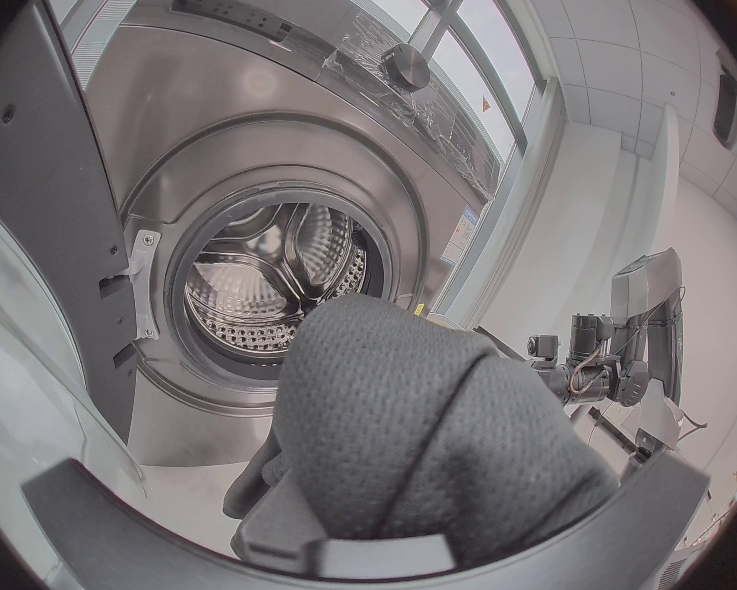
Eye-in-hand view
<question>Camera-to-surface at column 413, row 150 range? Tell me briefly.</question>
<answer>Estimated at 0.8 feet.</answer>
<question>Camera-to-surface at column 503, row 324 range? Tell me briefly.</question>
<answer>Estimated at 7.1 feet.</answer>
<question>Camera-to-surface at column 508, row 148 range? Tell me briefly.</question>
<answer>Estimated at 5.1 feet.</answer>
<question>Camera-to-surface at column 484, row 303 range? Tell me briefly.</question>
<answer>Estimated at 6.8 feet.</answer>
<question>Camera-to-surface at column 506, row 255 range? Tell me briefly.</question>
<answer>Estimated at 6.0 feet.</answer>
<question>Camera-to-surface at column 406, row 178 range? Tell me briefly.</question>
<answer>Estimated at 0.8 feet.</answer>
